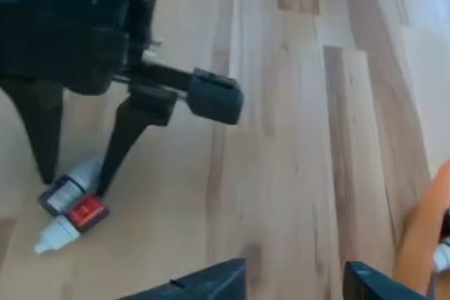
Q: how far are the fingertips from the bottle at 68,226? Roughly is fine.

Something like 7 in.

